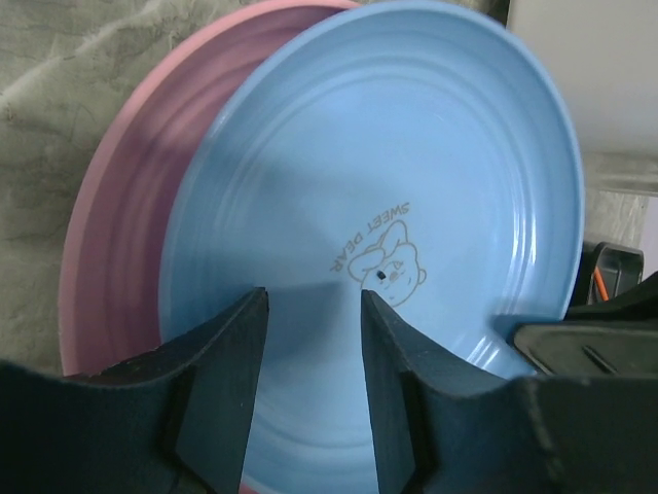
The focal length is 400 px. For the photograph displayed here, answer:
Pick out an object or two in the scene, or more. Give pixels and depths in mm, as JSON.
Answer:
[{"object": "blue plate", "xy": [411, 185], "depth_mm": 177}]

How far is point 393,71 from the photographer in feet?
0.497

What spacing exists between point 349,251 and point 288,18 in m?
0.089

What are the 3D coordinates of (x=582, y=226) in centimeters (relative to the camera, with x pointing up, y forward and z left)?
(1.1, 20.1, -12.9)

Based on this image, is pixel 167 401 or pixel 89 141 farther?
pixel 89 141

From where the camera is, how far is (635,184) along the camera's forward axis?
26.3 centimetres

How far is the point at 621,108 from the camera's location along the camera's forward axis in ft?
0.590

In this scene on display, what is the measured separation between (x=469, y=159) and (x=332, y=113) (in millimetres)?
75

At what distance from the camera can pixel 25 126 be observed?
0.106m

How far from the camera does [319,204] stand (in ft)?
0.512

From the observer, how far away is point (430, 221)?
0.613 feet

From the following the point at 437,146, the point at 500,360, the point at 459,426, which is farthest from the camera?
the point at 500,360

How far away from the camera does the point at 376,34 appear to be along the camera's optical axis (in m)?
0.137

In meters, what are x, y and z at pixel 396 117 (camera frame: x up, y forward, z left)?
(0.053, 0.162, -0.028)

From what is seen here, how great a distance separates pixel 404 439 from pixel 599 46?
0.201 m

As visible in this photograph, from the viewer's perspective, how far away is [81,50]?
0.111 m

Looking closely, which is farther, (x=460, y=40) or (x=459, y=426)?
(x=460, y=40)

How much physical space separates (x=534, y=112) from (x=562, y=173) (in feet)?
0.115
